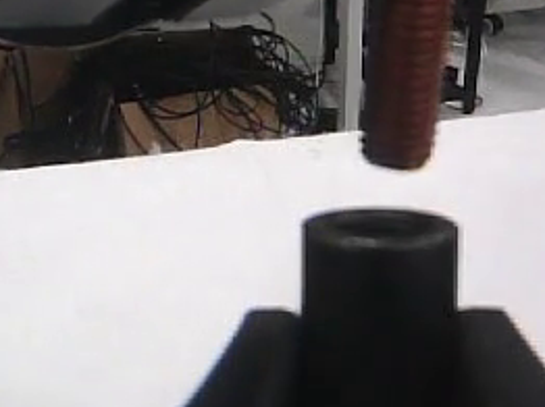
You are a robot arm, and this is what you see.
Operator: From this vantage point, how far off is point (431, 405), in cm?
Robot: 11.0 cm, roughly.
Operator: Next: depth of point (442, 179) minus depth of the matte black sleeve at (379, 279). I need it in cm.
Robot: The gap is 62.9 cm.
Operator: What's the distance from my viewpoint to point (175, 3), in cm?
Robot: It's about 15.5 cm away.
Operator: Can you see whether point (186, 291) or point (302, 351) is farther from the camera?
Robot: That's point (186, 291).
